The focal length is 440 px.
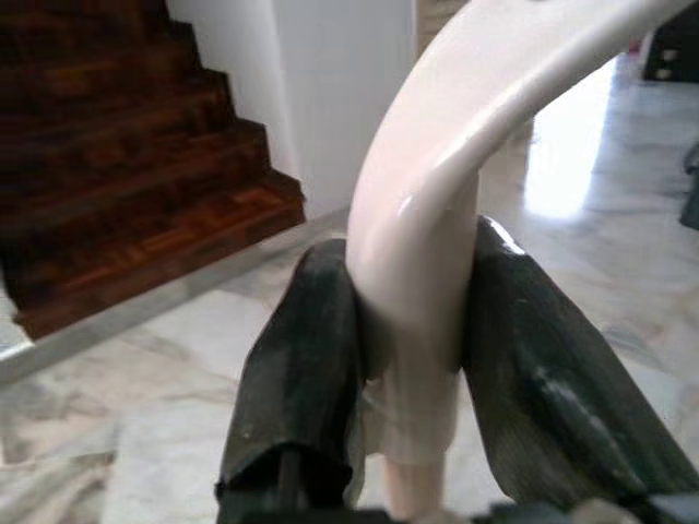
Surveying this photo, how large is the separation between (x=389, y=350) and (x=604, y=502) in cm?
5.2

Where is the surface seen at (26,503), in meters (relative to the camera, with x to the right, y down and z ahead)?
(-0.638, 0.489, 0.877)

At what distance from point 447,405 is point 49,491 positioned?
1.103 meters

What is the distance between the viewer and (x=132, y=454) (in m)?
0.930

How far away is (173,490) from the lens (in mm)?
859

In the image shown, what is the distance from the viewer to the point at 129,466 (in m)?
0.911

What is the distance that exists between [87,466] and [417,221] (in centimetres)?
111.9

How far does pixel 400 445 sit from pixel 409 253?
0.178 feet

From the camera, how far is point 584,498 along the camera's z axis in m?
0.086

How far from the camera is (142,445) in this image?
94.4cm

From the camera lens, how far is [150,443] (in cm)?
94.6

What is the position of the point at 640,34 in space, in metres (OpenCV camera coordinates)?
(0.050, -0.038, 0.077)

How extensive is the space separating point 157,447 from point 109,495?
0.114 meters

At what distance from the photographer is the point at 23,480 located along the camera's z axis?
0.916m

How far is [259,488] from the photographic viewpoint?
3.60 inches

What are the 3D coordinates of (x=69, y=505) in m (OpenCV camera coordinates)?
(-0.547, 0.487, 0.862)

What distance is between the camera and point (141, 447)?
94.2cm
